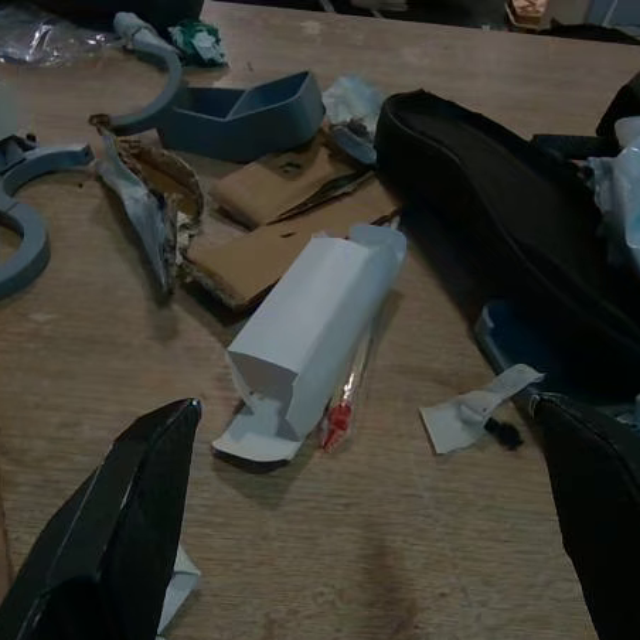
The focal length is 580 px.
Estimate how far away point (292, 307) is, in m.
0.22
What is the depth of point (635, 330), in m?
0.20
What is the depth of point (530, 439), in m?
0.22
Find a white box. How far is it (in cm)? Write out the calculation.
Pixel: (307, 333)
Edges: (255, 313), (346, 362)
Size in the image = √((346 - 255)² + (362 - 313)²) = 103 px
Actual size ≈ 3.9 cm
Depth = focal length × actual size / size in the image = 580 × 3.9 / 103 = 22.0 cm
